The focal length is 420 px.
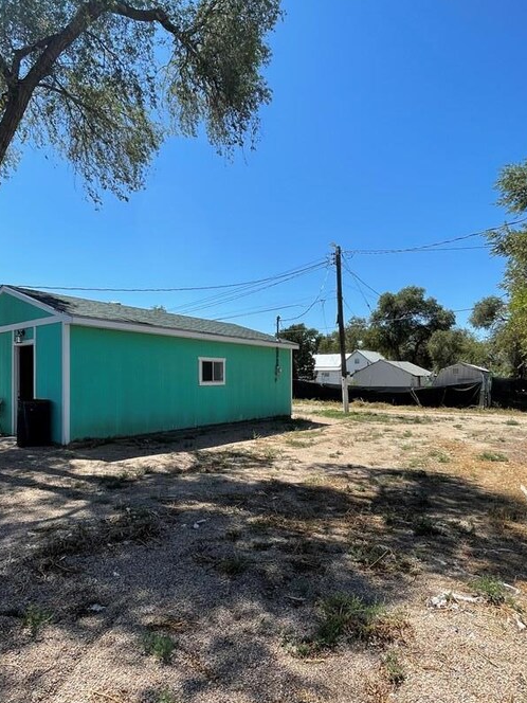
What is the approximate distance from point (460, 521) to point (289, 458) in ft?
11.6

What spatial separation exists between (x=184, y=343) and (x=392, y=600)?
895 centimetres

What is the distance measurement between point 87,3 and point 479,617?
35.6ft

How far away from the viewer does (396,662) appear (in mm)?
2006

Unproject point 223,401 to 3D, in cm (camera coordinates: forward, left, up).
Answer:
(1213, 118, -150)

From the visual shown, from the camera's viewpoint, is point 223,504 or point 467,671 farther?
point 223,504

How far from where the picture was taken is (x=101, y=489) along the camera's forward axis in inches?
200

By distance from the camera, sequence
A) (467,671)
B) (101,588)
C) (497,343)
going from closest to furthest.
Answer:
1. (467,671)
2. (101,588)
3. (497,343)

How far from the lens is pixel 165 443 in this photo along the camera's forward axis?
883 centimetres

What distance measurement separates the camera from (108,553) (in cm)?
316

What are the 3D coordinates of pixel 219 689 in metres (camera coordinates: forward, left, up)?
(1.75, 0.20, -1.50)

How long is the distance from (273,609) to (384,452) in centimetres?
651

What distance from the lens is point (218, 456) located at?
7.50 m

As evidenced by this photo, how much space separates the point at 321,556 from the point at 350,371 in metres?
38.3

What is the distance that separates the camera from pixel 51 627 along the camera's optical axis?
216 centimetres

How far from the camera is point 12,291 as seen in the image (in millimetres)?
9448

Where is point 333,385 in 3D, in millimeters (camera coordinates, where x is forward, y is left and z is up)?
(24485, -3974, -2074)

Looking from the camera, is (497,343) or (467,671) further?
(497,343)

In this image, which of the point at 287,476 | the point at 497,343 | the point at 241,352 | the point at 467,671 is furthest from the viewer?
the point at 497,343

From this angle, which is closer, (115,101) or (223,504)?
(223,504)

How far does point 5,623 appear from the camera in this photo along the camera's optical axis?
2.17 m

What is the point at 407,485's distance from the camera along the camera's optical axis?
5.90 metres

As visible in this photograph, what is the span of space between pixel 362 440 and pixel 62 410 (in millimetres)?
6712
